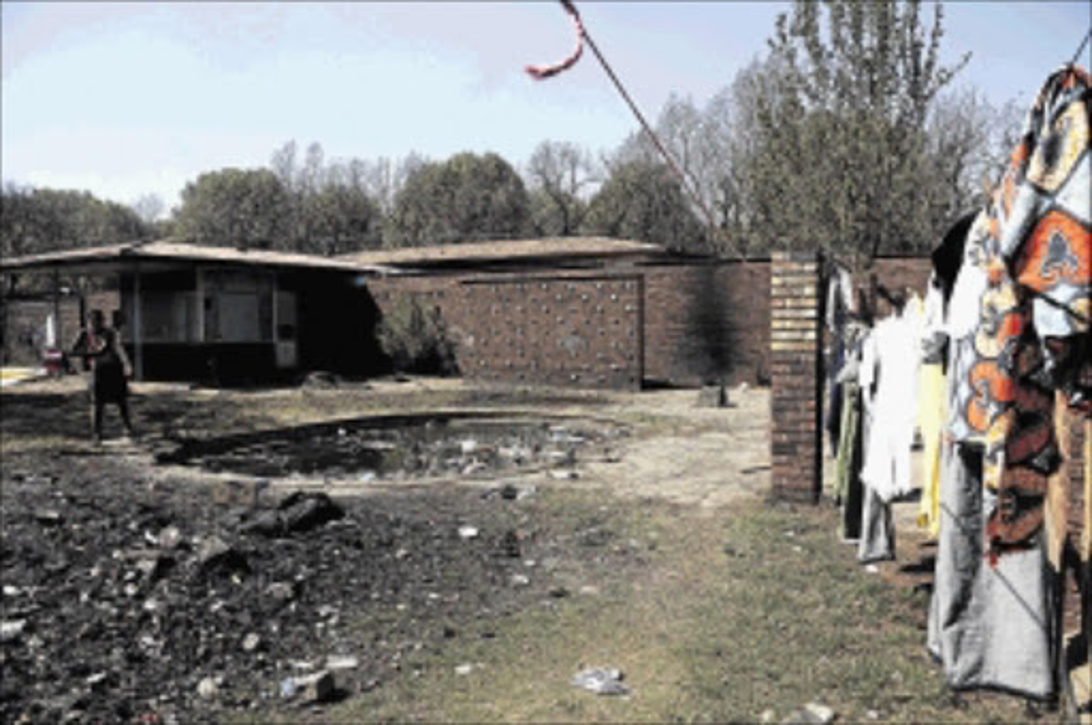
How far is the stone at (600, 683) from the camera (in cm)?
402.1
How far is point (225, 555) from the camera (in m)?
5.428
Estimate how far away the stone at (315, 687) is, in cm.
399.2
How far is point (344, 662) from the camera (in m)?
4.379
